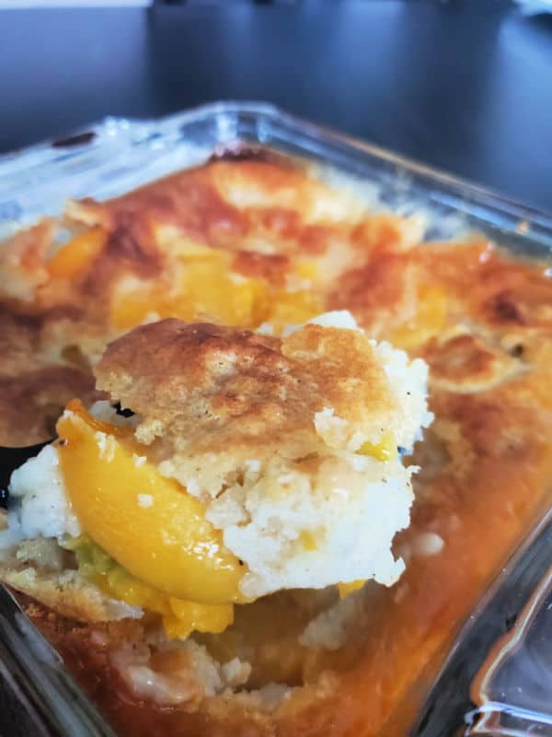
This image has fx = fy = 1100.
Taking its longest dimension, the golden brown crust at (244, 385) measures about 6.3 cm.
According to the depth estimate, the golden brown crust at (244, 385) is 23.3 cm from the camera.
